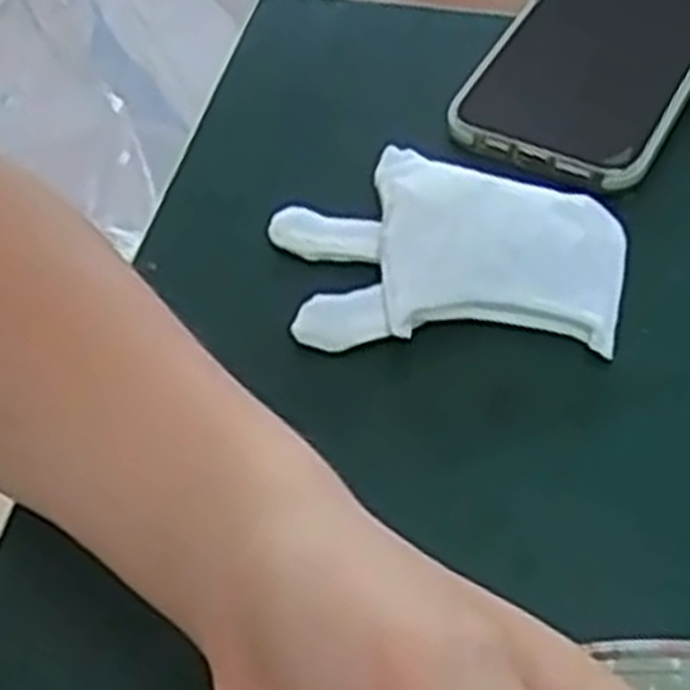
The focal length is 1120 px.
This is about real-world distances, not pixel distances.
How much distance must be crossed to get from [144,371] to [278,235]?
0.135 metres

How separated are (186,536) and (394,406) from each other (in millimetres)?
127

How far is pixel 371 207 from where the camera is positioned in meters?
0.402

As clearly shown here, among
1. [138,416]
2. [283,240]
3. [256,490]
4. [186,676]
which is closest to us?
[256,490]

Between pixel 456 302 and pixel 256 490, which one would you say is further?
pixel 456 302

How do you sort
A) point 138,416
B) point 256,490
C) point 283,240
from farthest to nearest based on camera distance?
point 283,240, point 138,416, point 256,490

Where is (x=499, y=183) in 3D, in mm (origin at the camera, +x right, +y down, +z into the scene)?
(55, -58, 394)

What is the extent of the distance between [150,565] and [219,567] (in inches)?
1.54

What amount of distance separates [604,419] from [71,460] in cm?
16.6

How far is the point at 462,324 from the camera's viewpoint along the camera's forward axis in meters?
0.370

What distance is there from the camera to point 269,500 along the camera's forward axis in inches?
8.69

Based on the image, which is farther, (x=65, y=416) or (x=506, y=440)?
(x=506, y=440)

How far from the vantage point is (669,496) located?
1.131 ft

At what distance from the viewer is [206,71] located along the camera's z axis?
0.759 m

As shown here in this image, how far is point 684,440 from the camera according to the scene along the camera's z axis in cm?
35.1

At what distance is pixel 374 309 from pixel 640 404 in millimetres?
93

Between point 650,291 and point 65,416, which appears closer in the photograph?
point 65,416

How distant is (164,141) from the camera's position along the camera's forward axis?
2.594 feet

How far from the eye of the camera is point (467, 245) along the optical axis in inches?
14.75

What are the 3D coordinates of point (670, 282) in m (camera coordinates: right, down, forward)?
(0.116, -0.022, 0.391)

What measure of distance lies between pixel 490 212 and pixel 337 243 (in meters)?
0.055

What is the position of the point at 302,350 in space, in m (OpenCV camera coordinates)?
(-0.014, 0.001, 0.374)

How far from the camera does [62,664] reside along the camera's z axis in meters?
0.318
